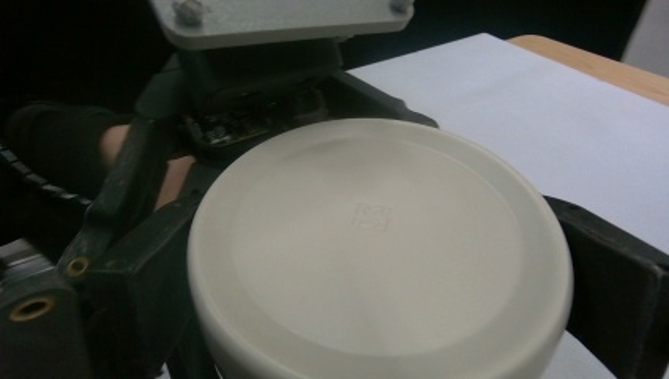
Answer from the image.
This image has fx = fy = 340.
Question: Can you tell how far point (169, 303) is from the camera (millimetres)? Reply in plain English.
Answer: Relative to the camera, point (169, 303) sits at a depth of 70 millimetres.

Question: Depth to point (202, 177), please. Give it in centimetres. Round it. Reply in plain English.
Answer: Along the camera's viewing axis, point (202, 177) is 11 centimetres out.

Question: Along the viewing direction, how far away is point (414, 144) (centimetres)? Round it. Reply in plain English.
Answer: The z-distance from the camera to point (414, 144) is 9 centimetres.

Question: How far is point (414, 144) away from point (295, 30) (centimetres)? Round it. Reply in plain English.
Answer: The 3D distance between point (414, 144) and point (295, 30) comes to 4 centimetres.

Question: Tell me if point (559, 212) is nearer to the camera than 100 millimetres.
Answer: Yes

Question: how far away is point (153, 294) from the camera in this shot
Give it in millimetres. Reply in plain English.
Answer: Point (153, 294) has a depth from the camera of 64 millimetres.

